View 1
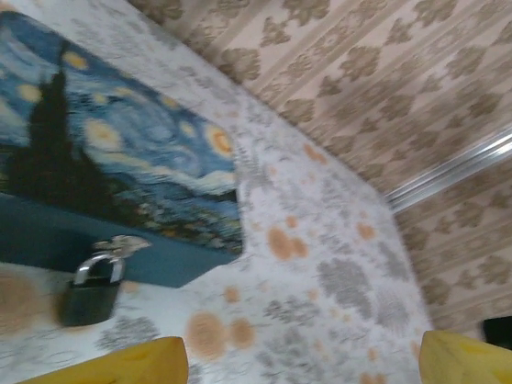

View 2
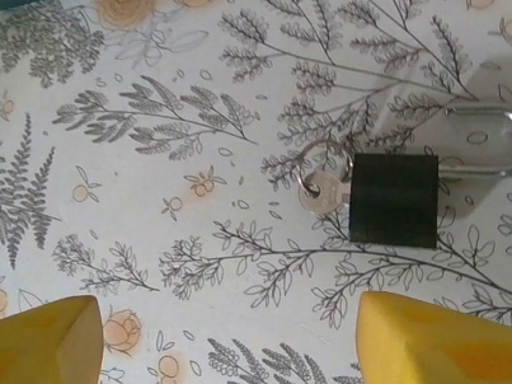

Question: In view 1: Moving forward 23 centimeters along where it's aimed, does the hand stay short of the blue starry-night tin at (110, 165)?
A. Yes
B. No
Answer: B

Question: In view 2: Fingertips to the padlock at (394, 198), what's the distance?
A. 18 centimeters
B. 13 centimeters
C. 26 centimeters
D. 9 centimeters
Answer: D

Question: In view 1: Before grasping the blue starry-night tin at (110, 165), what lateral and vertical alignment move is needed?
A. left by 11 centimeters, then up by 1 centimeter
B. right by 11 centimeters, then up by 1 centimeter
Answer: A

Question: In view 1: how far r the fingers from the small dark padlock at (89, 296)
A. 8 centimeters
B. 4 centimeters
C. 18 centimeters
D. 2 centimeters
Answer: C

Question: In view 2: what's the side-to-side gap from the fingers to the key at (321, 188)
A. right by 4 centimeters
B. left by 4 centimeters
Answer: A

